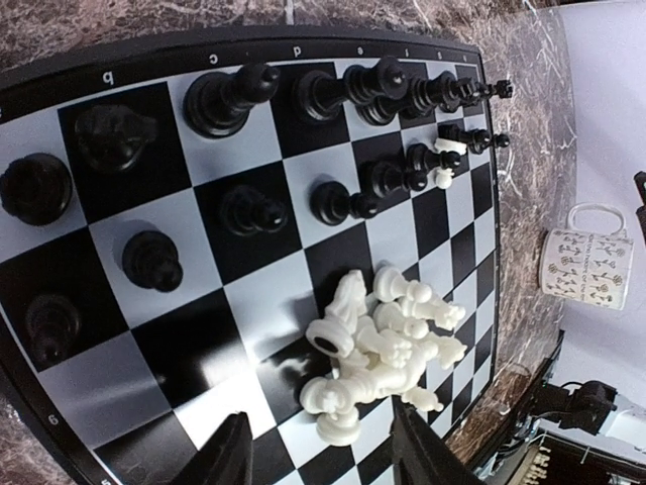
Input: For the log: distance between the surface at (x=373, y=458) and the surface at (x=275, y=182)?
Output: 6.4 inches
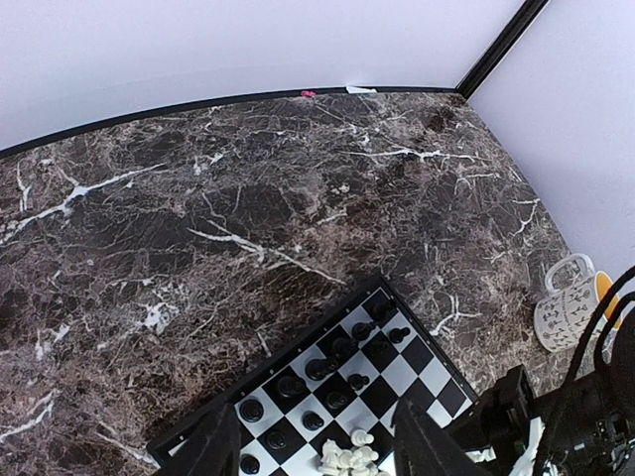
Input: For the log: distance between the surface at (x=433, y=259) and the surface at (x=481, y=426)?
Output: 10.3 inches
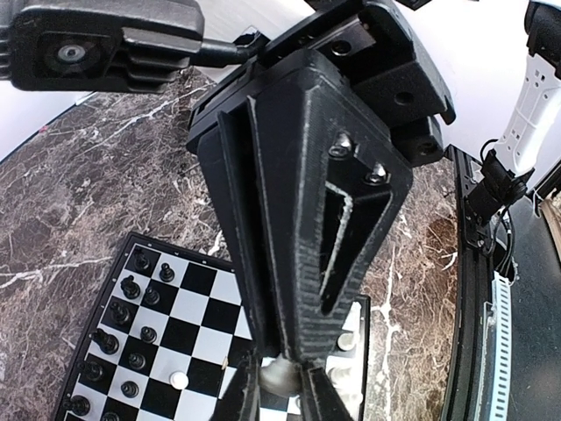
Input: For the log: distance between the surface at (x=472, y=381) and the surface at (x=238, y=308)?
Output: 12.5 inches
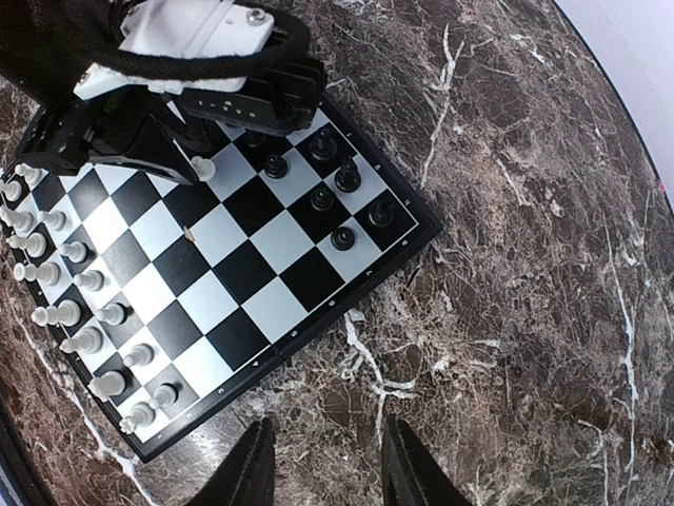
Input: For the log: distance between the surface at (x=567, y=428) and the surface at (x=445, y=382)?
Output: 5.5 inches
